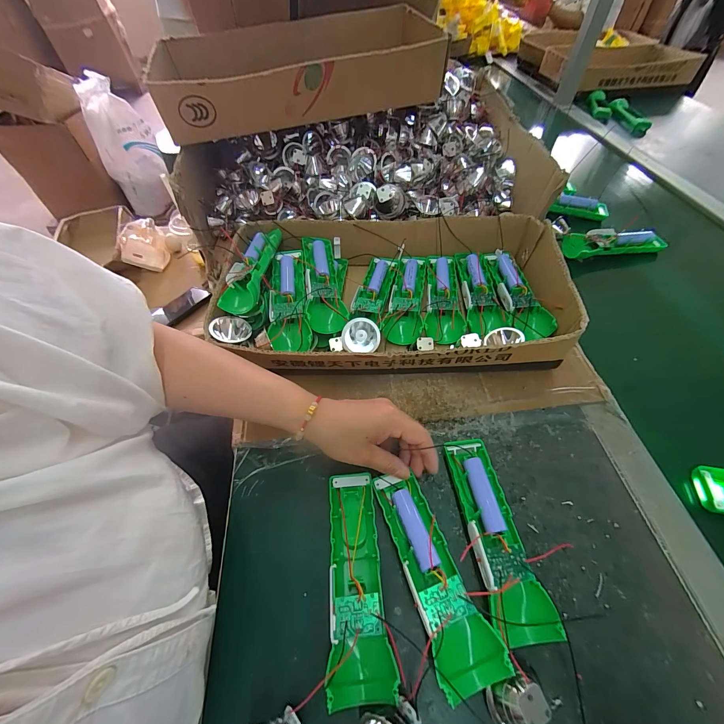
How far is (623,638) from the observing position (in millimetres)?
242

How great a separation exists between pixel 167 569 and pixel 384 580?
175 mm

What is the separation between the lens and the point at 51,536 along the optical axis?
0.158m

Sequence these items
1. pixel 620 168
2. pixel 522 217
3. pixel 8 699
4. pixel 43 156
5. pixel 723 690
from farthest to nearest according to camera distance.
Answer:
pixel 620 168 > pixel 43 156 > pixel 522 217 > pixel 723 690 > pixel 8 699

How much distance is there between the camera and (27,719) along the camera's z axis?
12.5cm

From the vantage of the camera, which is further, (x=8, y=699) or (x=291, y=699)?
(x=291, y=699)

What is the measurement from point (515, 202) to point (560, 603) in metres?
0.501

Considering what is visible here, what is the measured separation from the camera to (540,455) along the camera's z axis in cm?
32.9

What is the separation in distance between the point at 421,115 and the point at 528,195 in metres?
0.203

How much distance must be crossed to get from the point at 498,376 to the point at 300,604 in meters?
0.308

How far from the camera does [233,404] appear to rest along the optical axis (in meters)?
0.295

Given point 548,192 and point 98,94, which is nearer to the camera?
point 548,192

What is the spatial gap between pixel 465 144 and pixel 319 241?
28.6 cm

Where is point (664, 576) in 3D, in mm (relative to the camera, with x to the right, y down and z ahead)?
(247, 175, 259)

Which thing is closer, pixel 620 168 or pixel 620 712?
pixel 620 712

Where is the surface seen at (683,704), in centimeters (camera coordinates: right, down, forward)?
(21.9, 23.4, 21.7)

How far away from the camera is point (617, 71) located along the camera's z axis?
729mm

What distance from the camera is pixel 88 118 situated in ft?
3.559

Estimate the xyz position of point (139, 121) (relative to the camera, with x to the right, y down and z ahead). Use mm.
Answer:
(-821, -885, 1173)

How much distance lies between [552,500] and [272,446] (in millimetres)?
288

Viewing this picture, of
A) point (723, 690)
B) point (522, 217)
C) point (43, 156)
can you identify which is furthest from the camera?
point (43, 156)

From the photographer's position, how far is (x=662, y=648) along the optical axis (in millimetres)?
235

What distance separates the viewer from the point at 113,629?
16.1cm
